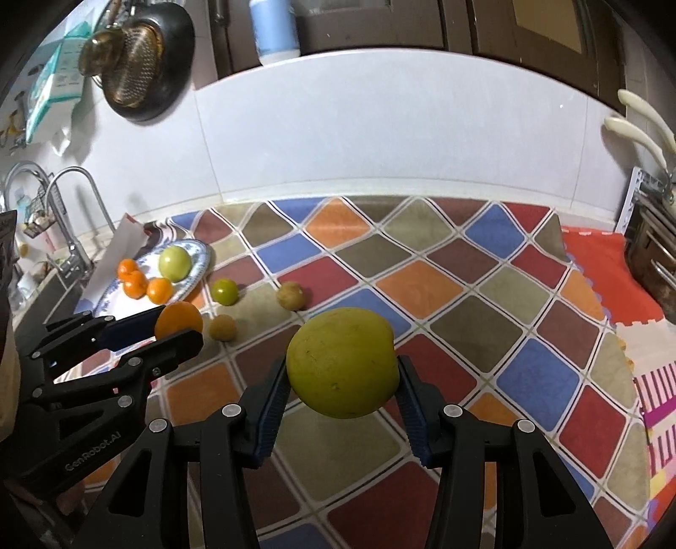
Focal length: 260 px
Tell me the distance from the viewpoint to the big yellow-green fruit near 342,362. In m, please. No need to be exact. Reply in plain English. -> Around 0.08 m.
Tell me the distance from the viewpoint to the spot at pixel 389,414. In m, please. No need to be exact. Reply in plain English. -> Around 0.16 m.
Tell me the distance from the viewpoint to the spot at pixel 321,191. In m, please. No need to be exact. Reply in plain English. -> Around 0.35 m.
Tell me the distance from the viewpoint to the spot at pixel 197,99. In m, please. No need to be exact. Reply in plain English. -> Around 0.26 m.
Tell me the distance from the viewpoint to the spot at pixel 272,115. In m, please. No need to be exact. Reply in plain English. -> Around 0.28 m.
